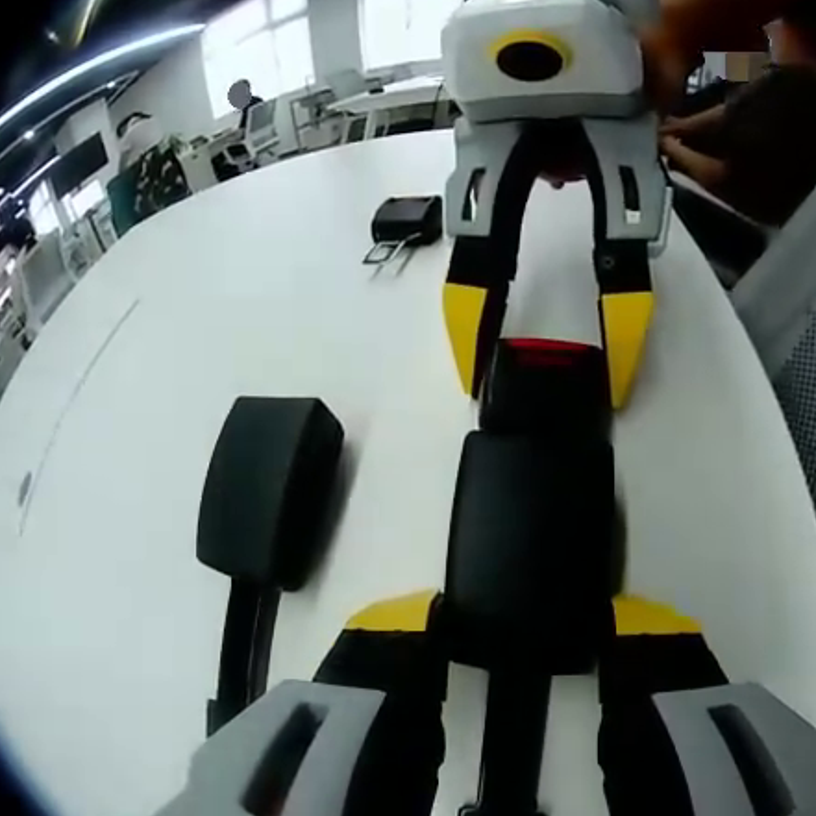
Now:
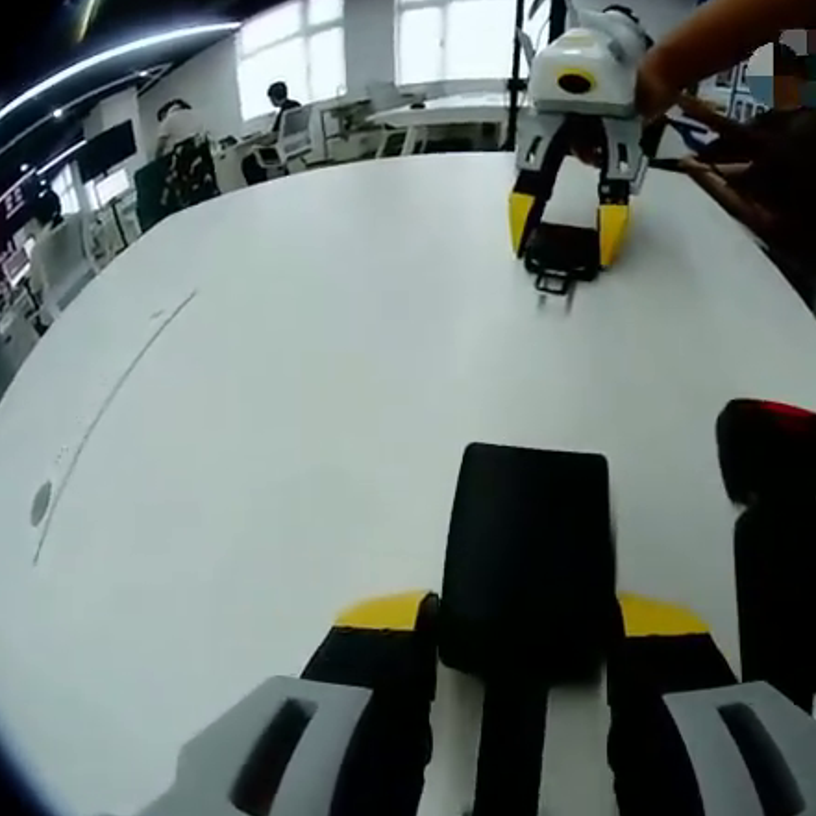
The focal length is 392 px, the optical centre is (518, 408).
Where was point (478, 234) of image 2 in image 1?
[364, 206]
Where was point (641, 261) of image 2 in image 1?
hidden
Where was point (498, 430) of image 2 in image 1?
[312, 374]
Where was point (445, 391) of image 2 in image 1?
[283, 346]
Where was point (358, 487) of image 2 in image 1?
[207, 430]
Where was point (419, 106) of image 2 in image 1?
[378, 91]
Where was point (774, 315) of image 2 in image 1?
hidden
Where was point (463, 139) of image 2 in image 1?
[426, 119]
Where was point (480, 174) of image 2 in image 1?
[394, 151]
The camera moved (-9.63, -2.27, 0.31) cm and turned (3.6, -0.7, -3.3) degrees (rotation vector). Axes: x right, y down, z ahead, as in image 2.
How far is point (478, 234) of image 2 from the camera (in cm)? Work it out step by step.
Same point in image 1: (364, 206)
Lens distortion: too large to triangulate
Depth by eye ≈ 32.9 cm
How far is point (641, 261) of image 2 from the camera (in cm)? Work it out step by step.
Same point in image 1: hidden, so can't triangulate
Depth by eye ≈ 30.5 cm
